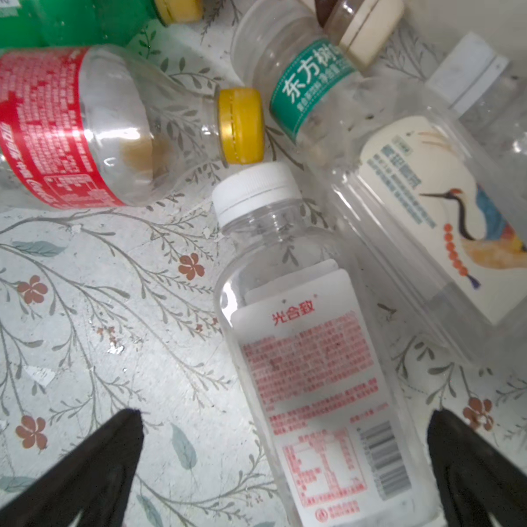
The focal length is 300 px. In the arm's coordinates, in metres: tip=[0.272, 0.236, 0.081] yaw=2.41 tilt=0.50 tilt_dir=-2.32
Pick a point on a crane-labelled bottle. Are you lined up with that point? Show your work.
Crane-labelled bottle: pixel (451, 214)
Where the gripper would land: (282, 392)
Error right in the picture ≈ 0.059 m
Error up in the picture ≈ 0.064 m
Picture right, in the arm's axes = (cos(yaw), sin(yaw)) = (cos(2.41), sin(2.41)) = (-0.744, 0.668)
Picture up, in the arm's axes = (-sin(yaw), cos(yaw)) = (-0.668, -0.744)
Move = error right × picture right + error up × picture up = 0.059 × (-0.744, 0.668) + 0.064 × (-0.668, -0.744) = (-0.087, -0.008) m
Target = tip + move = (0.272, 0.236) + (-0.087, -0.008) = (0.185, 0.228) m
Length of the move = √((-0.087)² + (-0.008)²) = 0.087 m
Lined up (within 0.02 m)? 0.087 ≥ 0.02, so no
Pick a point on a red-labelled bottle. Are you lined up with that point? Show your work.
Red-labelled bottle: pixel (54, 128)
Where the gripper would land: (282, 392)
Error right in the picture ≈ -0.079 m
Error up in the picture ≈ 0.093 m
Picture right, in the arm's axes = (cos(yaw), sin(yaw)) = (cos(2.41), sin(2.41)) = (-0.744, 0.668)
Picture up, in the arm's axes = (-sin(yaw), cos(yaw)) = (-0.668, -0.744)
Move = error right × picture right + error up × picture up = -0.079 × (-0.744, 0.668) + 0.093 × (-0.668, -0.744) = (-0.003, -0.122) m
Target = tip + move = (0.272, 0.236) + (-0.003, -0.122) = (0.269, 0.114) m
Length of the move = √((-0.003)² + (-0.122)²) = 0.122 m
Lined up (within 0.02 m)? 0.122 ≥ 0.02, so no
